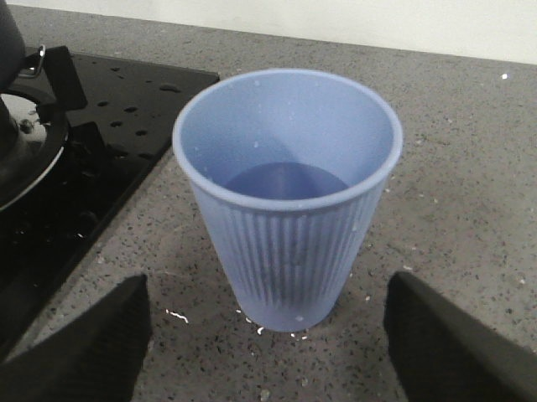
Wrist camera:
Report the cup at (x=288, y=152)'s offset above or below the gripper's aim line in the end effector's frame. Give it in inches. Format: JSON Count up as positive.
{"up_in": 0.8}
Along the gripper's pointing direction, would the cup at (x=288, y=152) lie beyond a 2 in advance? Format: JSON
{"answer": true}
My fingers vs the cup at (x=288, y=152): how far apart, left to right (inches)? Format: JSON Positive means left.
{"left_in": -0.3}
